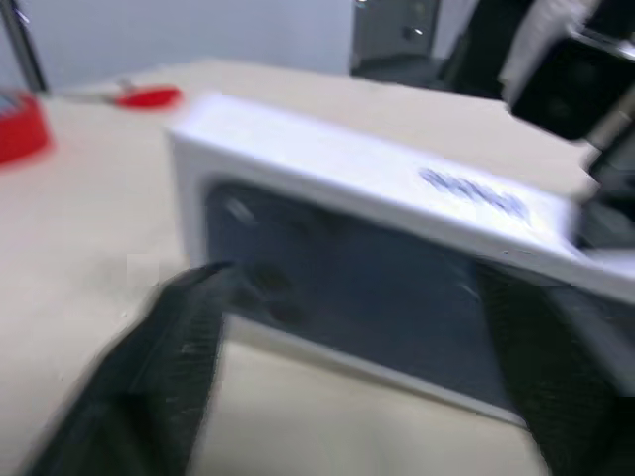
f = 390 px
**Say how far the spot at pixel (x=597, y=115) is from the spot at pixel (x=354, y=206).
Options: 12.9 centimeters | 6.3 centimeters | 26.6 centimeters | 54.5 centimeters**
12.9 centimeters

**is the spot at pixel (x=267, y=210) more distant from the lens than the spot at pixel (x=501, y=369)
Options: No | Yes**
Yes

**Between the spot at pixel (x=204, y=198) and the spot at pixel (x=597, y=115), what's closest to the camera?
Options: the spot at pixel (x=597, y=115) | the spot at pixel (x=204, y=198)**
the spot at pixel (x=204, y=198)

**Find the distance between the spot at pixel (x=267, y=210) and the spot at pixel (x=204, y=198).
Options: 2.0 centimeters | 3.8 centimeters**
2.0 centimeters

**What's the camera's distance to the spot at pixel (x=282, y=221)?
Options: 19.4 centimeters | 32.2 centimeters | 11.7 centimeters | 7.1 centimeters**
11.7 centimeters

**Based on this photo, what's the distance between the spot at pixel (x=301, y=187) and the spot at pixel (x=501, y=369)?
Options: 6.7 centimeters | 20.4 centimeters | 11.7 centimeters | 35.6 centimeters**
6.7 centimeters

